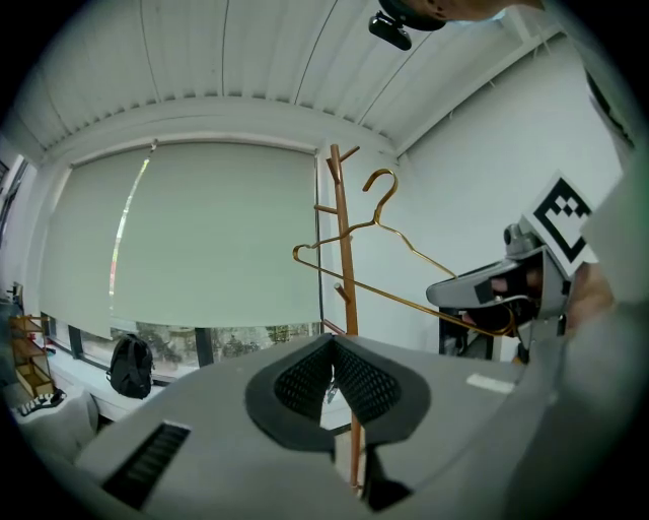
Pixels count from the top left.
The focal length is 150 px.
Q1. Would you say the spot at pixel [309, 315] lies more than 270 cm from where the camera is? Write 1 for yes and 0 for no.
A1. 0

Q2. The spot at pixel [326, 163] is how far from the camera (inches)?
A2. Its depth is about 48.2 in.

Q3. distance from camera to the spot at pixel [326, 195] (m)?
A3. Looks like 1.191 m.

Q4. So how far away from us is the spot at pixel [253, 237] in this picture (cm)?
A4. Around 107.8 cm.

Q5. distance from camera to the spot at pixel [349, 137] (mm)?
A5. Its depth is about 1356 mm.

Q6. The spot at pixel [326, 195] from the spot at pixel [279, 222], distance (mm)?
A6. The distance is about 436 mm.

